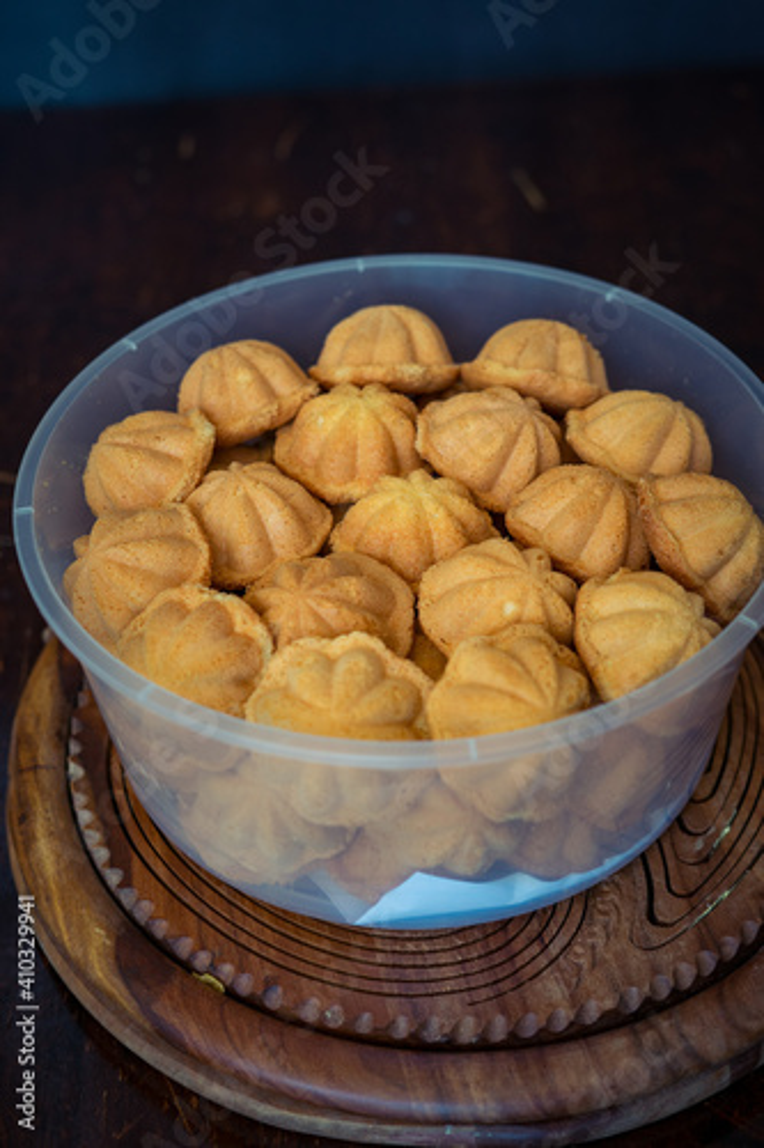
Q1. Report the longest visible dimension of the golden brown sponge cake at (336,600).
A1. It measures roughly 0.043 m.

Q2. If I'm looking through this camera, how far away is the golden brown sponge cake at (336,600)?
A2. That's 0.441 m.

